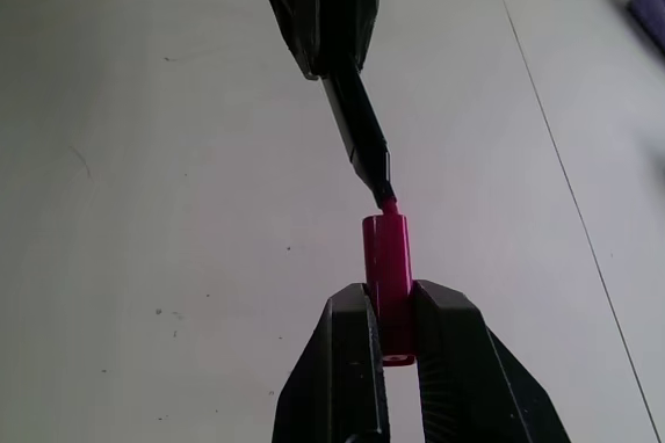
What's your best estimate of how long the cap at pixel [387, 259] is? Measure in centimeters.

3.5 cm

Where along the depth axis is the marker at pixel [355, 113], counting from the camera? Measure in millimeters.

111 mm

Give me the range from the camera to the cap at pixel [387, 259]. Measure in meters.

0.100 m

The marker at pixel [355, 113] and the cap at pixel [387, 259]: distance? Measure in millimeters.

38 mm

